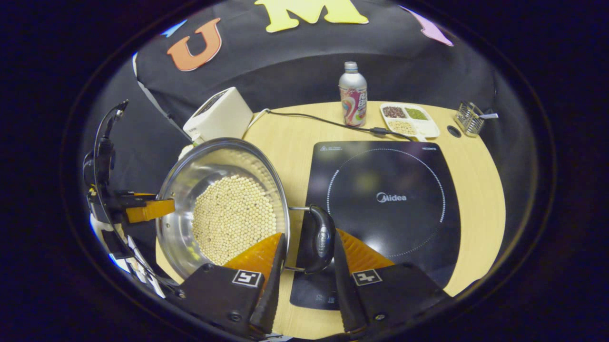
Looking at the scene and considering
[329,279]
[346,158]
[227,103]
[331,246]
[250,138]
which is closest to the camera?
[331,246]

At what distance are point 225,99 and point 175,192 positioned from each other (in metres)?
0.32

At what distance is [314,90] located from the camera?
0.52 m

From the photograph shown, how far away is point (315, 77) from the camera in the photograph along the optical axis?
1.511 feet

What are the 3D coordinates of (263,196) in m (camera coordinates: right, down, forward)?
(-0.063, 0.038, 0.226)

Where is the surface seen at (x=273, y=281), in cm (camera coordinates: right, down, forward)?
(-1.9, 7.2, 6.8)

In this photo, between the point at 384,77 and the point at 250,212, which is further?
the point at 384,77

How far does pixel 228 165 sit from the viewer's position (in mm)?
238

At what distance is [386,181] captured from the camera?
0.23 meters

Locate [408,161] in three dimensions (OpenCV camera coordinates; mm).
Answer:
(190, -27, 237)

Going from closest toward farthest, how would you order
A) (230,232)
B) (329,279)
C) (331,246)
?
(331,246) < (329,279) < (230,232)

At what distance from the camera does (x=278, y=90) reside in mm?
527

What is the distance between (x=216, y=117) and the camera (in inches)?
12.91

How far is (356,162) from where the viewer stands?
26.9cm

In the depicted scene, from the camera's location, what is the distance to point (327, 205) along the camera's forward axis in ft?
0.79

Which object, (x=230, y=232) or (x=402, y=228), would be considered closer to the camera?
(x=402, y=228)

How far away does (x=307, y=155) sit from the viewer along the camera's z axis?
1.209 feet

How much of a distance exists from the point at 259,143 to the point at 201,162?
0.22 m

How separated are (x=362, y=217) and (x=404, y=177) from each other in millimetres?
108

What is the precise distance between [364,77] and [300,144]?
1.301ft

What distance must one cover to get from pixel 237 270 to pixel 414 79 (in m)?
0.73

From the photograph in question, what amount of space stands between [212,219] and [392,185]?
1.015 feet

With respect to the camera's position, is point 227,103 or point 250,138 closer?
point 227,103
